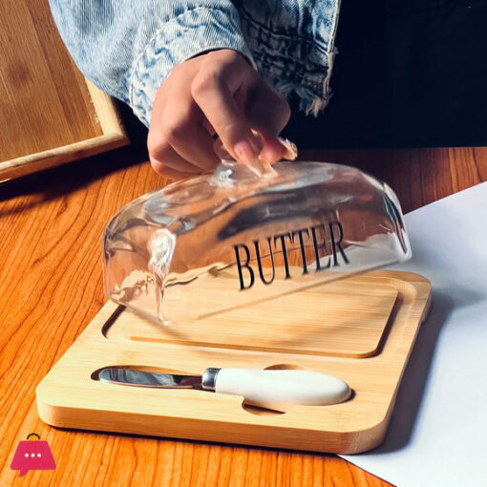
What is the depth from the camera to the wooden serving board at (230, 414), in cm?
57.6
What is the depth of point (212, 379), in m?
0.521
